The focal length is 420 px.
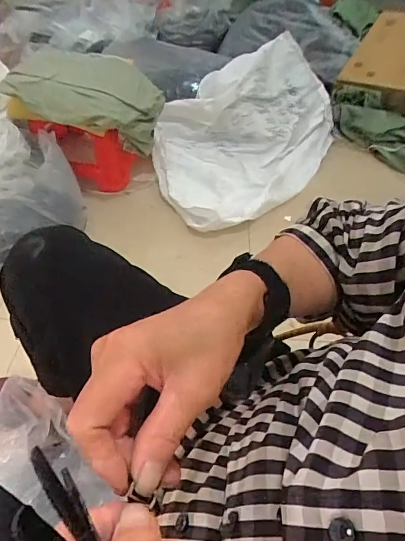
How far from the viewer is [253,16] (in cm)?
140.4

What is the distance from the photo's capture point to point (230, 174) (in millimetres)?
1333

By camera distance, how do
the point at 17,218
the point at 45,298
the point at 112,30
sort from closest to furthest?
the point at 45,298 < the point at 17,218 < the point at 112,30

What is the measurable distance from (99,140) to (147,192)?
0.222m

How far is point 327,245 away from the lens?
1.205 feet

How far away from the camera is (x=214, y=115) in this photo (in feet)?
4.553

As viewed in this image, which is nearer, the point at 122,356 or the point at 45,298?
the point at 122,356

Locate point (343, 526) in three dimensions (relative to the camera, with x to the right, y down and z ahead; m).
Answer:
(0.063, 0.114, 0.188)

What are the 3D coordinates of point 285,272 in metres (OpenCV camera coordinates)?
(0.069, 0.002, 0.347)

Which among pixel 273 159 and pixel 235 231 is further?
pixel 273 159

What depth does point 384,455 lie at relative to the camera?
201 millimetres

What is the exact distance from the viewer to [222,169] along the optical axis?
4.442 feet

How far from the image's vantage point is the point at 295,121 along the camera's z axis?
1.473m

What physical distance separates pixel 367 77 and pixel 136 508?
1682mm

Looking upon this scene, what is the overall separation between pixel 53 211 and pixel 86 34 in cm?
109.3

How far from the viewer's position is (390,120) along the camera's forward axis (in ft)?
4.765

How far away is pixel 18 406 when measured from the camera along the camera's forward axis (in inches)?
24.34

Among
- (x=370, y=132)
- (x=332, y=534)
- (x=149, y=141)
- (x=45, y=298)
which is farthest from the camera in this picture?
(x=370, y=132)

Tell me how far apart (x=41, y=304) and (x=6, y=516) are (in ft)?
1.313

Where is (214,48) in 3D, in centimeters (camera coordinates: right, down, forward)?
(5.2, -94.3, 178.9)

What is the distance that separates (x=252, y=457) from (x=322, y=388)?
0.224 ft

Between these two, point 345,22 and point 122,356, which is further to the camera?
point 345,22

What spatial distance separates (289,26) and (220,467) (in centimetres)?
156.1
